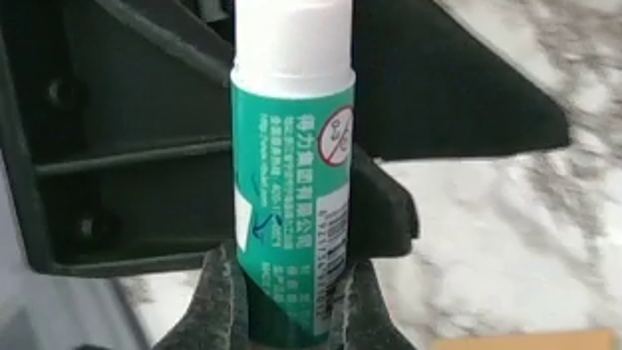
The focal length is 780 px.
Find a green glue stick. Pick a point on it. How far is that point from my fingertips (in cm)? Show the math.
Where the fingertips would meet: at (309, 275), depth ≈ 14.9 cm
Green glue stick: at (291, 68), depth ≈ 11.5 cm
Ahead = object depth - fingertip depth = 11.5 - 14.9 = -3.4 cm
Right of the fingertips ≈ -0.1 cm
Down from the fingertips ≈ -3.5 cm
Distance = √(ahead² + right² + down²) = √((-3.4)² + (-0.1)² + (-3.5)²) = 4.9 cm
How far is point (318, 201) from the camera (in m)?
0.125
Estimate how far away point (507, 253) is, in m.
0.480
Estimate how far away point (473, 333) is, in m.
0.472
